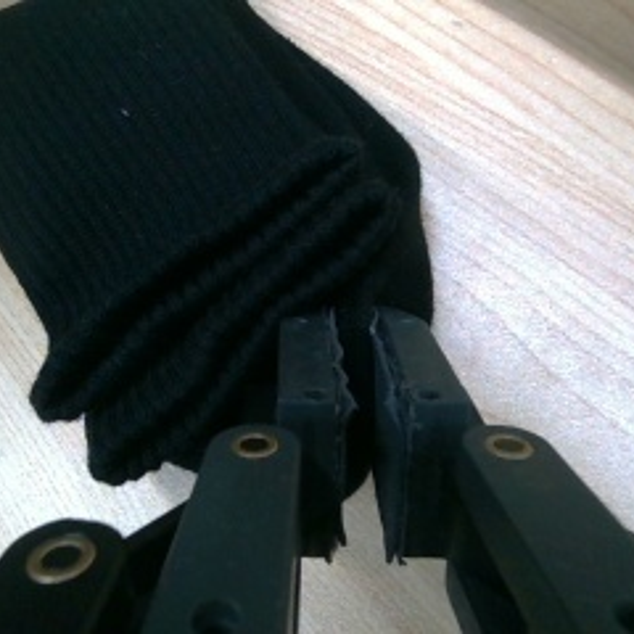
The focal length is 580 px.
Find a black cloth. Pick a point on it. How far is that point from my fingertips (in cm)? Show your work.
Where the fingertips would meet: at (345, 350), depth ≈ 11.2 cm
Black cloth: at (186, 183), depth ≈ 11.7 cm
Ahead = object depth - fingertip depth = 11.7 - 11.2 = 0.5 cm
Right of the fingertips ≈ -3.2 cm
Down from the fingertips ≈ -3.4 cm
Distance = √(ahead² + right² + down²) = √(0.5² + (-3.2)² + (-3.4)²) = 4.7 cm
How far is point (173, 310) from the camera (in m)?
0.10
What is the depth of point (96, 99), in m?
0.13
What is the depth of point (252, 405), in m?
0.10
